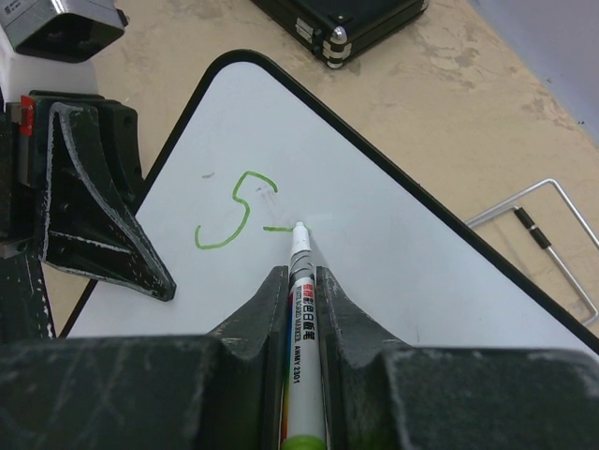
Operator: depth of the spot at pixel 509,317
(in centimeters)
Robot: 16.3 centimeters, roughly.
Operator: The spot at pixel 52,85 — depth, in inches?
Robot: 7.9 inches or so.
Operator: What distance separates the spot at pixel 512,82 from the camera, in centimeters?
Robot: 53.4 centimeters from the camera.
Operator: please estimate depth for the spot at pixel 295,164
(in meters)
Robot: Roughly 0.182 meters from the viewpoint.
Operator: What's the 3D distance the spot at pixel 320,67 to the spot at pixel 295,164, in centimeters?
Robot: I'd say 39.7 centimeters.
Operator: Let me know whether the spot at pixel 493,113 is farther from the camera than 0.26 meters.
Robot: yes
